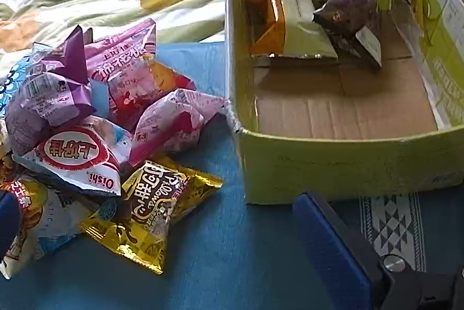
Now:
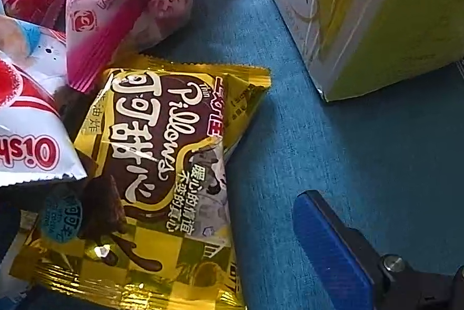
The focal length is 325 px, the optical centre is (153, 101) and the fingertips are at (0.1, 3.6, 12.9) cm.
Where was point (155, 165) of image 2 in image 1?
[148, 202]
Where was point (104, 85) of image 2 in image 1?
[142, 166]
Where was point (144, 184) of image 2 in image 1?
[142, 208]
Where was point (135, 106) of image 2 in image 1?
[149, 178]
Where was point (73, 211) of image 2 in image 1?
[112, 210]
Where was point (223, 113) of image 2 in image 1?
[184, 192]
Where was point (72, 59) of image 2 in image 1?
[132, 152]
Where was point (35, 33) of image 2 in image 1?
[120, 133]
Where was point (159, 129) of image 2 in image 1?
[154, 190]
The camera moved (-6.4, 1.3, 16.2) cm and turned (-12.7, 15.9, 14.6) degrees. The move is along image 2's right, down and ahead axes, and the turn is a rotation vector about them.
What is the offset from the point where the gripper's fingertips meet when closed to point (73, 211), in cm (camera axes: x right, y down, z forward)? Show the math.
In image 1: (112, 210)
Lens distortion: too large to triangulate
Depth ~ 11.1 cm
Right of the camera ~ -2.9 cm
Down from the camera ~ 4.0 cm
From the fingertips = (right, down, depth) - fingertips = (-2.9, 4.0, 11.1) - (0.1, 3.6, 12.9) = (-3.0, 0.4, -1.8) cm
Would the fingertips close on that exact spot? maybe
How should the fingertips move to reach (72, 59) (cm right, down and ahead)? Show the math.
In image 1: (132, 152)
Lens distortion: small
Without the rotation = (132, 152) rotated by (12.7, -15.9, -14.6) degrees = (44, 96)
Disparity in y = 96 - 59 = 37 px
Pixels from centre = 96 - 101 = -5 px
Depth = (focal length * move down - pixels from centre * move ahead) / disparity = (325 * 1.3 - (-5) * 16.2) / 37 = (422.5 - (-81)) / 37 = 503.5 / 37 = 13.6 cm
Right of the camera = (x - centre x) * depth / focal length = (72 - 153) * 13.6 / 325 = -3.4 cm
Down from the camera = (y - centre y) * depth / focal length = (59 - 101) * 13.6 / 325 = -1.8 cm
From the fingertips = (right, down, depth) - fingertips = (-3.4, -1.8, 13.6) - (0.1, 3.6, 12.9) = (-3.5, -5.4, 0.7) cm
Would the fingertips close on that exact spot? no
